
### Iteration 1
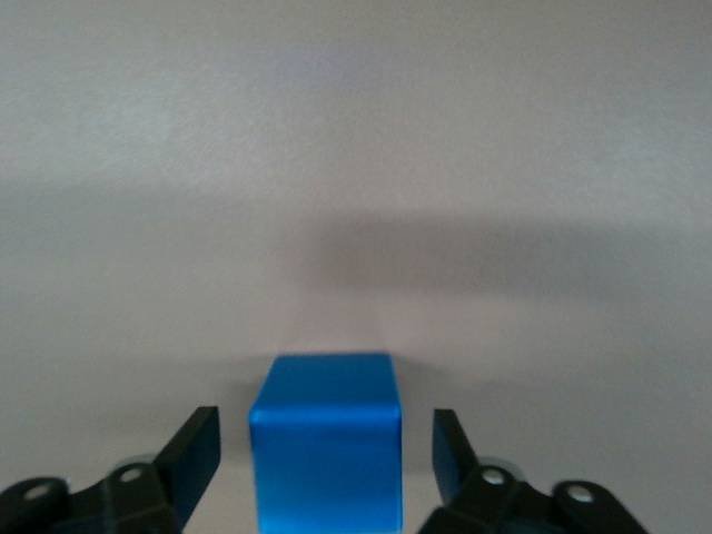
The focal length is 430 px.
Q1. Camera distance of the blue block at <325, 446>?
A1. Around 14 centimeters

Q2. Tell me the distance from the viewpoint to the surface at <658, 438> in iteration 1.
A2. Around 19 centimeters


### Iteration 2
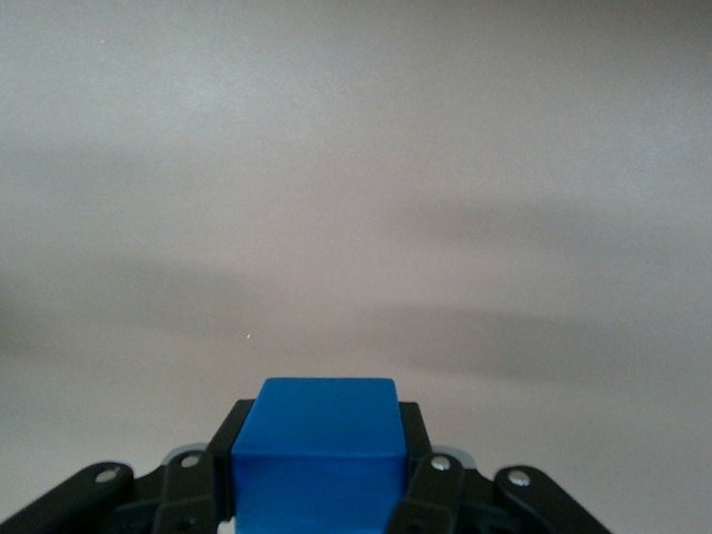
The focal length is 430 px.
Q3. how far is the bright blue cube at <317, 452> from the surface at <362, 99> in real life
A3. Around 26 centimeters

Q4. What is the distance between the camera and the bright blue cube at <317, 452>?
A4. Around 12 centimeters

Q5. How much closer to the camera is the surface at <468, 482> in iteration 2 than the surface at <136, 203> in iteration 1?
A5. 6 centimeters


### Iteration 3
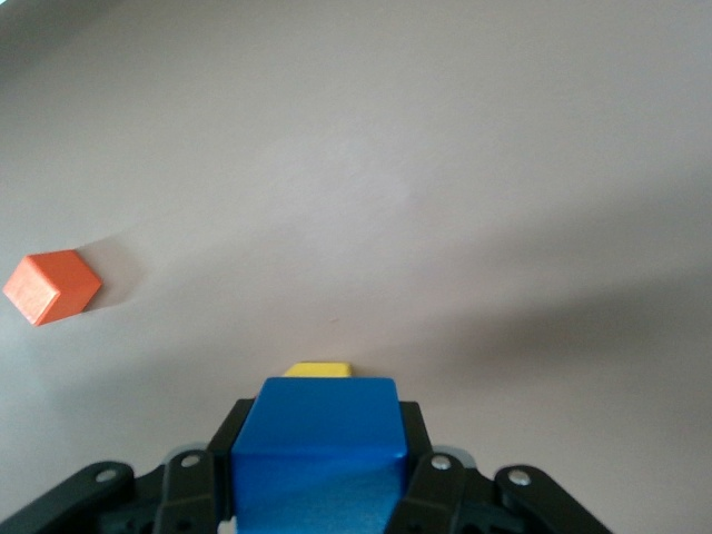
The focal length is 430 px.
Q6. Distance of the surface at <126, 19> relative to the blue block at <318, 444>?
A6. Around 42 centimeters

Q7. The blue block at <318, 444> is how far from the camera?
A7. Around 13 centimeters

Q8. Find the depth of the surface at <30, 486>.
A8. Around 52 centimeters


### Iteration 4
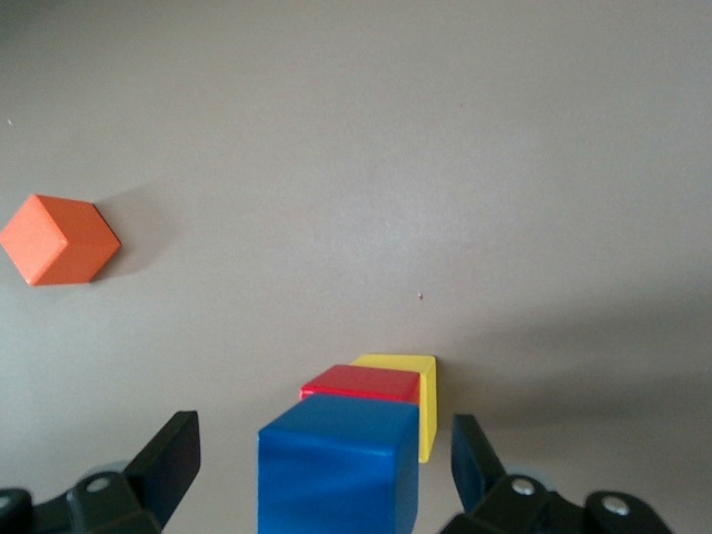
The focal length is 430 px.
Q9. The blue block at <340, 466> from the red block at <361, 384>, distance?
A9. Around 7 centimeters

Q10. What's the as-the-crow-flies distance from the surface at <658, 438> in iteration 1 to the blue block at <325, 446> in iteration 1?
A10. Around 15 centimeters

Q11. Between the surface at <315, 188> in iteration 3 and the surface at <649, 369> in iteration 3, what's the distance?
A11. Around 29 centimeters

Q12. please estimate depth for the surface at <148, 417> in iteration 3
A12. Around 45 centimeters

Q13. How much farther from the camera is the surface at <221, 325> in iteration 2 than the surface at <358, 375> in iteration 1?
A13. 20 centimeters

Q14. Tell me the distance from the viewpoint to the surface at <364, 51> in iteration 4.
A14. Around 29 centimeters

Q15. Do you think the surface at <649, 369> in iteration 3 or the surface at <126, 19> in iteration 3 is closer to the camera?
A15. The surface at <649, 369> in iteration 3

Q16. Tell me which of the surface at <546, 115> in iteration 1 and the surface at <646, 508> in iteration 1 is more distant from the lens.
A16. The surface at <646, 508> in iteration 1

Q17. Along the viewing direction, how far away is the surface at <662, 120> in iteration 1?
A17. Around 16 centimeters

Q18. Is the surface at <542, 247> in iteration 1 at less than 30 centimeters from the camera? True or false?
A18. True

